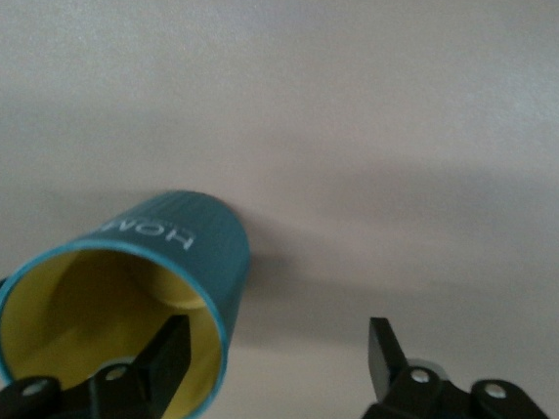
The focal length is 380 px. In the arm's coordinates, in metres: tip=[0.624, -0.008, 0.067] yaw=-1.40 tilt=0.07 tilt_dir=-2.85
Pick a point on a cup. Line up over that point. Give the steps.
Cup: at (86, 304)
Going straight down, the gripper lands at: (287, 274)
Gap right in the image ≈ -0.093 m
Gap up in the image ≈ 0.007 m, after correcting for the viewing angle (in raw pixels, the point is below the landing spot)
Image right, in the arm's axes = (cos(yaw), sin(yaw)) = (cos(-1.40), sin(-1.40)) = (0.170, -0.985)
Image up, in the arm's axes = (-sin(yaw), cos(yaw)) = (0.985, 0.170)
Move = gap right * image right + gap up * image up = -0.093 * (0.170, -0.985) + 0.007 * (0.985, 0.170) = (-0.009, 0.093) m
Goal = tip + move = (0.624, -0.008) + (-0.009, 0.093) = (0.615, 0.085) m
Length of the move = sqrt((-0.009)^2 + 0.093^2) = 0.093 m
Lined up to begin with (within 0.02 m)? 0.093 >= 0.02, so no
